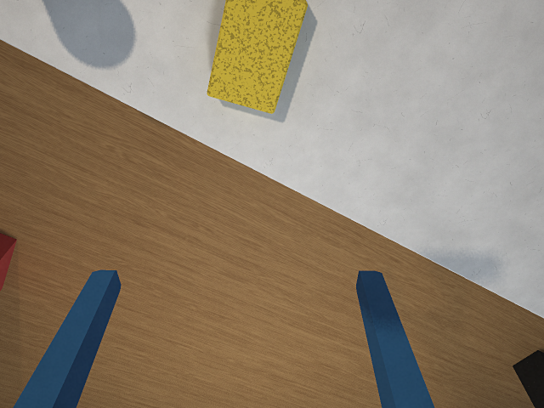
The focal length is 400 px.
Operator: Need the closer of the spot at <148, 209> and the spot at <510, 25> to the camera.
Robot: The spot at <510, 25>
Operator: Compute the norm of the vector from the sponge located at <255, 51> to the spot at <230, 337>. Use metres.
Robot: Approximately 1.72 m
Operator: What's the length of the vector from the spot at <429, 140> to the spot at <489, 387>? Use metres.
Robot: Approximately 2.19 m
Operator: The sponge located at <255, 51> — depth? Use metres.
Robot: Approximately 0.37 m
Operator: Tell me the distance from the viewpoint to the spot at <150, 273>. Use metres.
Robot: Approximately 1.66 m
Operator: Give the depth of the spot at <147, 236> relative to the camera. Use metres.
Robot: Approximately 1.55 m
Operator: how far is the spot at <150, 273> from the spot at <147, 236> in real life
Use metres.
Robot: Approximately 0.20 m
